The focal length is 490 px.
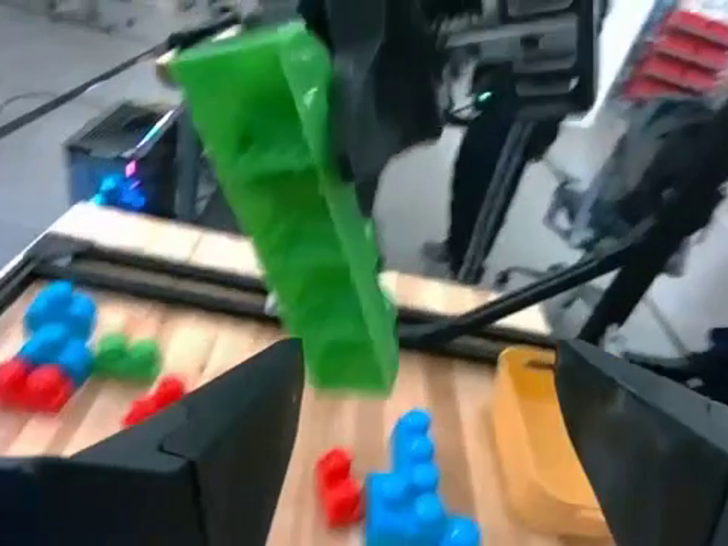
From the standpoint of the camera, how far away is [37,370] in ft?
1.572

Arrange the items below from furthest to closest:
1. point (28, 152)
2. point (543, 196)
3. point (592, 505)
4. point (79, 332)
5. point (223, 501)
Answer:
point (543, 196)
point (28, 152)
point (79, 332)
point (592, 505)
point (223, 501)

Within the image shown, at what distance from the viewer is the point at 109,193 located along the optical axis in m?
1.674

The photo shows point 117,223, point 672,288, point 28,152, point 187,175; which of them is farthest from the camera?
point 672,288

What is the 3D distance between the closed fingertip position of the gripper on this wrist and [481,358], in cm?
59.7

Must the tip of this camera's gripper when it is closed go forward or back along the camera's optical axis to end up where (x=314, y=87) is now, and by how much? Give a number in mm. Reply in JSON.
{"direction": "forward", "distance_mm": 22}

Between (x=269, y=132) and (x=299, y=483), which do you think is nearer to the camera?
(x=269, y=132)

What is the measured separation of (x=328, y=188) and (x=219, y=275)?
0.575 meters

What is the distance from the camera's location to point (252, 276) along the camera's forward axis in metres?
0.693

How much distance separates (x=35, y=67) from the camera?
3445 mm

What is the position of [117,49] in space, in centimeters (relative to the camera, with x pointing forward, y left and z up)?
(415.7, 203.3, 184.9)

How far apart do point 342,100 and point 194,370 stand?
19.36 inches

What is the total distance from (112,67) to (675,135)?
3.838 meters

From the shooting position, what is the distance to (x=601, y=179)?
6.737 feet

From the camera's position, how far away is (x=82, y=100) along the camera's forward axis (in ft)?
10.540

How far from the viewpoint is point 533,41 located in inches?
6.40

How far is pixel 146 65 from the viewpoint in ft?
13.146

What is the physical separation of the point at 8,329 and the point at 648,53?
578.9cm

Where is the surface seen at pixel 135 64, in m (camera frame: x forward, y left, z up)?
(3.978, 1.804, 1.652)

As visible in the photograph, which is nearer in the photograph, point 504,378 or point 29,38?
point 504,378

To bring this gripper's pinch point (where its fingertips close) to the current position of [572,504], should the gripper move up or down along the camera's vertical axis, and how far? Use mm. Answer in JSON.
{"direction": "down", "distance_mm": 194}

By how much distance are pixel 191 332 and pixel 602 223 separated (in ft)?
5.880

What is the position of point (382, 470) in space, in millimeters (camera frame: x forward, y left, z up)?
(508, -20, -206)

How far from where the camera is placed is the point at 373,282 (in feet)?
0.536

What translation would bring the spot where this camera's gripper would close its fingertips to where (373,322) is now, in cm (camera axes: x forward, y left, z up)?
(5.6, 1.3, 0.4)

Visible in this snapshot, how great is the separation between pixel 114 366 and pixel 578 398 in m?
0.530

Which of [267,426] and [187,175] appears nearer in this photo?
[267,426]
